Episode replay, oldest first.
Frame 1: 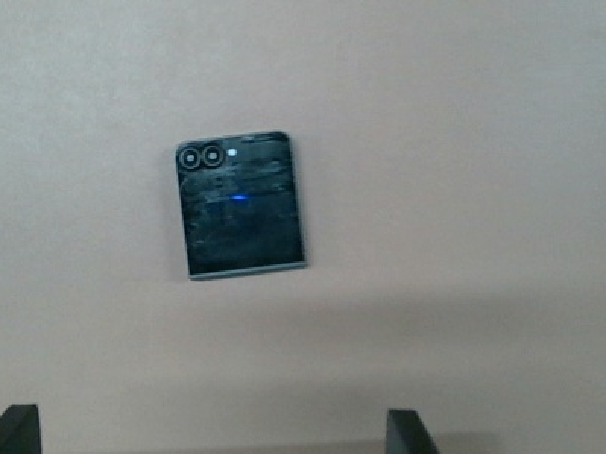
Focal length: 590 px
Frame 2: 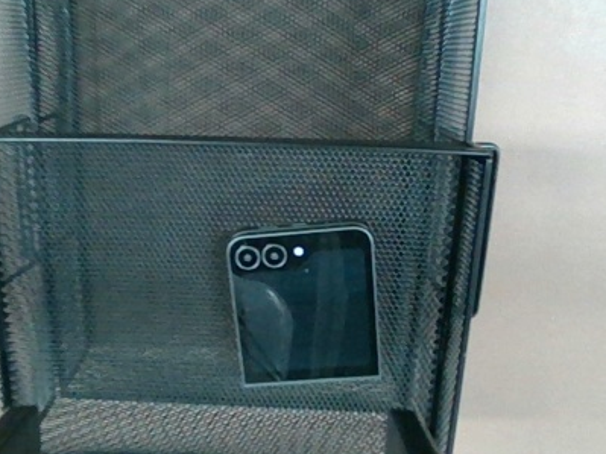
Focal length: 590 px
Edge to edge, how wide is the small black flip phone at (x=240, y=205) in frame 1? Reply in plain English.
The estimated width of the small black flip phone at (x=240, y=205) in frame 1 is 7.0cm.

